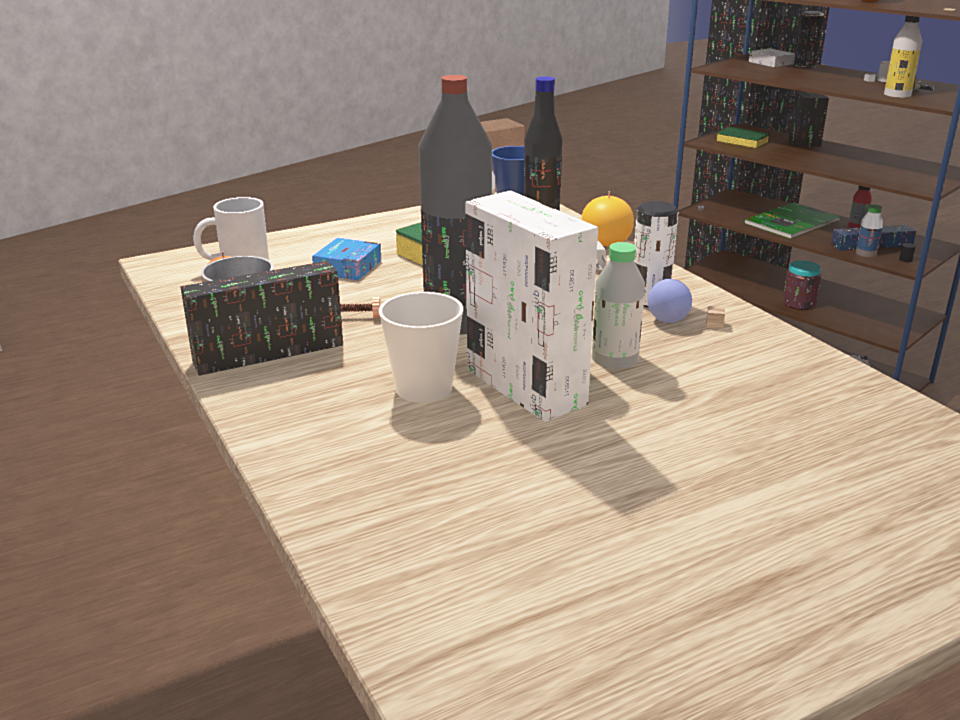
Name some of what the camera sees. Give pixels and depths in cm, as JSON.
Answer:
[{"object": "cup", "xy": [422, 346], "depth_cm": 103.5}]

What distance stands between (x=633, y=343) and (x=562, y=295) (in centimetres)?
18.9

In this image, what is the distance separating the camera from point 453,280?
1.19 m

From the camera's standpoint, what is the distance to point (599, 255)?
1.40 meters

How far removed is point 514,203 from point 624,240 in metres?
0.48

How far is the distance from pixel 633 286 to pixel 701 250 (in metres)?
2.10

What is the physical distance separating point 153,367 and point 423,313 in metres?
1.81

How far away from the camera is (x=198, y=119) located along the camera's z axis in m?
4.03

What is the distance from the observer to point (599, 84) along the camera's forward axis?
5883 millimetres

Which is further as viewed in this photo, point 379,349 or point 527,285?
point 379,349

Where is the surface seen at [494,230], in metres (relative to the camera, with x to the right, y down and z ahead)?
(0.015, -0.136, 1.018)

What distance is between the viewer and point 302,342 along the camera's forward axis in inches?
46.32

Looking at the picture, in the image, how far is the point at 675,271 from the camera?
55.47 inches

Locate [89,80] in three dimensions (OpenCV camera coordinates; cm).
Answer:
(-147.0, -105.2, 364.6)

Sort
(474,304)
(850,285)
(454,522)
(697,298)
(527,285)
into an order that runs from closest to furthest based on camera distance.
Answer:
1. (454,522)
2. (527,285)
3. (474,304)
4. (697,298)
5. (850,285)

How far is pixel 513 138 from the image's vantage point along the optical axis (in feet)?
11.43

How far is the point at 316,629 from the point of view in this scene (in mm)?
1802

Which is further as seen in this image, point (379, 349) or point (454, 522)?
point (379, 349)
